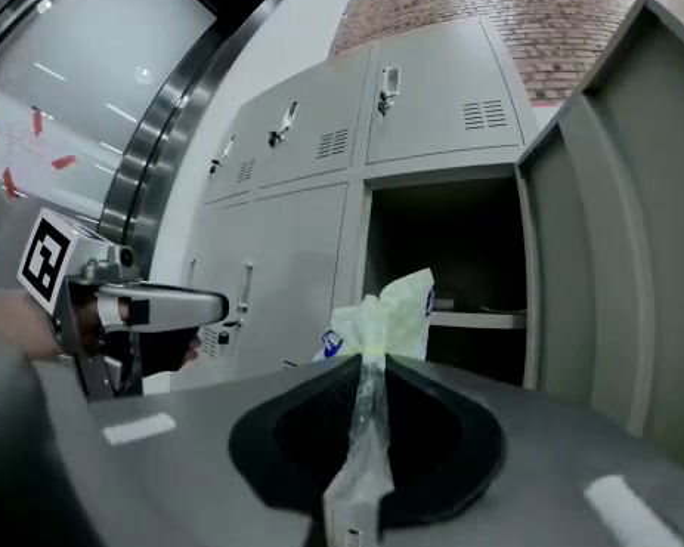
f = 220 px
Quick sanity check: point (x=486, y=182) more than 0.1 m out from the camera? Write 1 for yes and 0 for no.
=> 1
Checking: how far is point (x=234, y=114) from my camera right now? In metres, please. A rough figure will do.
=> approximately 0.74 m
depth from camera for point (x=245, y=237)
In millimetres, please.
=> approximately 500 mm
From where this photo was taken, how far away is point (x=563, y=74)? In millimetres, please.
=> approximately 427 mm
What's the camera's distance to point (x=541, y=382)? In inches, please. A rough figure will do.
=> approximately 7 in
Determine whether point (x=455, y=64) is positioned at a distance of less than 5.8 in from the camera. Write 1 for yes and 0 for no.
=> 0
